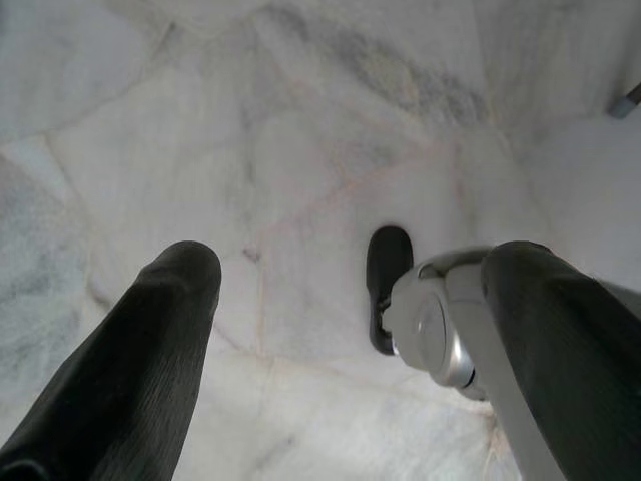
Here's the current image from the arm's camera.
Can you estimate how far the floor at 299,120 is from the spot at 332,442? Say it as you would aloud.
forty-eight centimetres
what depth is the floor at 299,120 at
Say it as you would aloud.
fifty-nine centimetres
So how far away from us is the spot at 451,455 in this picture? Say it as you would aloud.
sixty centimetres
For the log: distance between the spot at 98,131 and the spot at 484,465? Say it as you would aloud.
seventy-six centimetres
